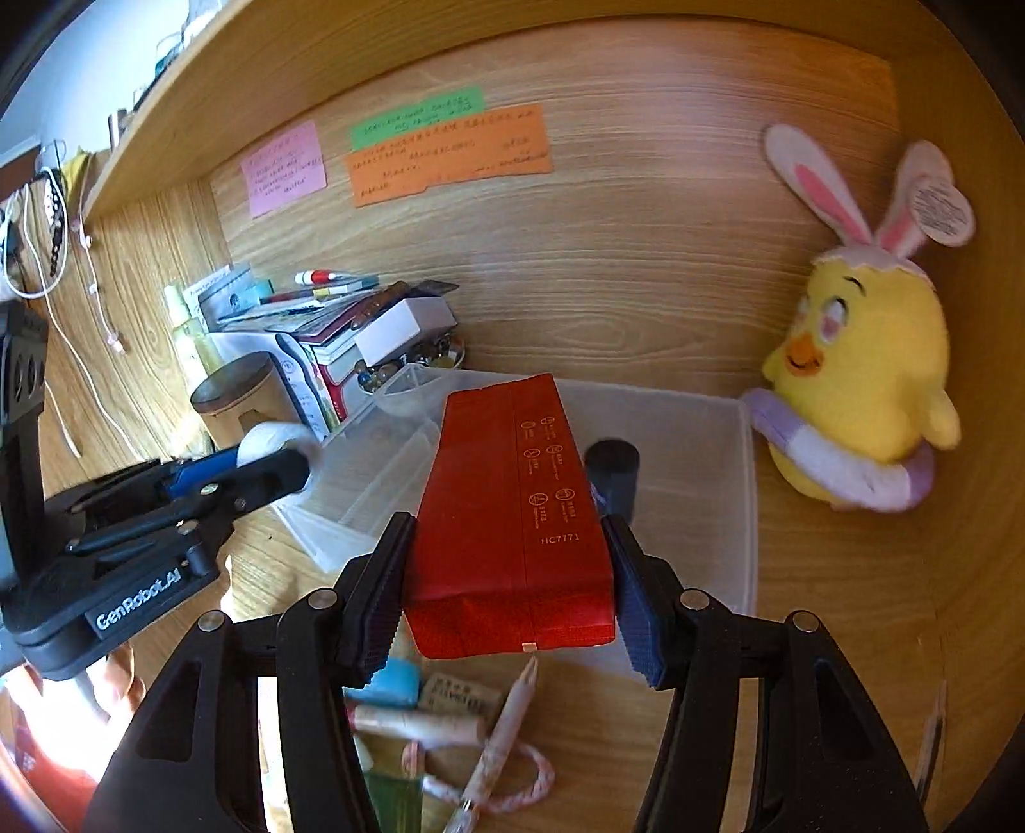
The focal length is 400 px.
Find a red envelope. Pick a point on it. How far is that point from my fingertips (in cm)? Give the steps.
Where the fingertips would meet: pixel (508, 535), depth ≈ 12.9 cm
Red envelope: pixel (507, 568), depth ≈ 9.2 cm
Ahead = object depth − fingertip depth = 9.2 − 12.9 = -3.7 cm
Right of the fingertips ≈ -0.1 cm
Down from the fingertips ≈ -0.2 cm
Total distance = √(ahead² + right² + down²) = √((-3.7)² + (-0.1)² + (-0.2)²) = 3.7 cm
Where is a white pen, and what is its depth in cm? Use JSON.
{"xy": [500, 744], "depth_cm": 13.9}
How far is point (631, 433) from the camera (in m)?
0.265
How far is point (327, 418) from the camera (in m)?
0.380
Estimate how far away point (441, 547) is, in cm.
10.2
